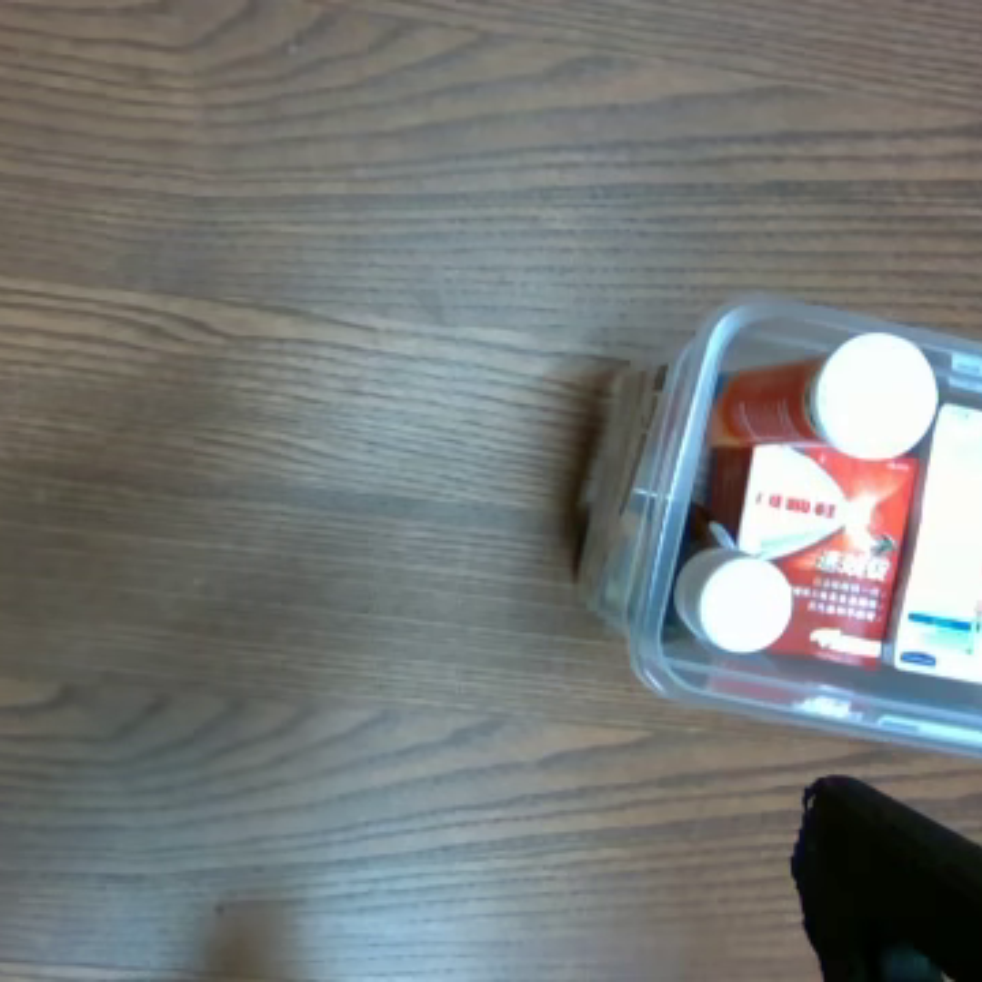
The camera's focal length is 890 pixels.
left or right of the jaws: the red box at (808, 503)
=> Right
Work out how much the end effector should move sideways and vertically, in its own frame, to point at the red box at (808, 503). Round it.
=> 0.17 meters to the right / 0.08 meters down
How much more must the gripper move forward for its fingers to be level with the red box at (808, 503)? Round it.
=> Approx. 0.24 meters
